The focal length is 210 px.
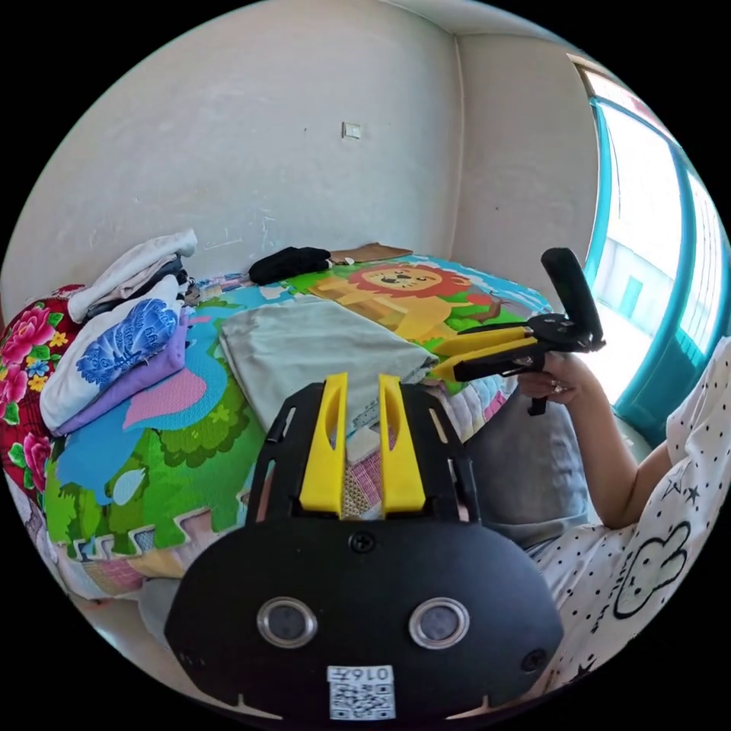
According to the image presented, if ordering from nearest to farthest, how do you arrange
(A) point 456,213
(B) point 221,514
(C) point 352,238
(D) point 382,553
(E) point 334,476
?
(D) point 382,553 < (E) point 334,476 < (B) point 221,514 < (C) point 352,238 < (A) point 456,213

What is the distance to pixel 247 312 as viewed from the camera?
456 millimetres

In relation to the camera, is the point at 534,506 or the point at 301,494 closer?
the point at 301,494

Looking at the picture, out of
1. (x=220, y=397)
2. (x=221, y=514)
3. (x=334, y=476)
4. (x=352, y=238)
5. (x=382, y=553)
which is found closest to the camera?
(x=382, y=553)

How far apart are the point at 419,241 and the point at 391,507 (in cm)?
207.4

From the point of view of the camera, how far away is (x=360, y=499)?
25.4 centimetres

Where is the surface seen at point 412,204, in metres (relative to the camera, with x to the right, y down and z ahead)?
(0.360, -1.349, 1.390)

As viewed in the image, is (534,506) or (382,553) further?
(534,506)

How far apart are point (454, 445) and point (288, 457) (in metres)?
0.064

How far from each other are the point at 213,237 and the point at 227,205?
0.573ft

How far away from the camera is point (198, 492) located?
18.5 cm

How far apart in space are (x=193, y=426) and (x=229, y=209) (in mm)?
1115

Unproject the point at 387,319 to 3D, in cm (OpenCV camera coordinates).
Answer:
(4.5, -12.3, 48.8)

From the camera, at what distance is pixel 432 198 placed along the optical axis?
1.452 metres

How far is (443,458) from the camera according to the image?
7.3 centimetres

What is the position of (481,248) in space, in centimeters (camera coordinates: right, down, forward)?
(110.6, -119.9, 170.1)

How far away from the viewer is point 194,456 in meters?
0.217

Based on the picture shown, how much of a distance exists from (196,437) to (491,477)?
591mm

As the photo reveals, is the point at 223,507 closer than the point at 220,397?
Yes

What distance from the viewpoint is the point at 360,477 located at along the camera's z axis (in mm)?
259

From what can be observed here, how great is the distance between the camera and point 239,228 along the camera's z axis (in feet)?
2.779

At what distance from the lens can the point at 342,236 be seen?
4.104ft

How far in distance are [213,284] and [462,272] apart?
1219 mm
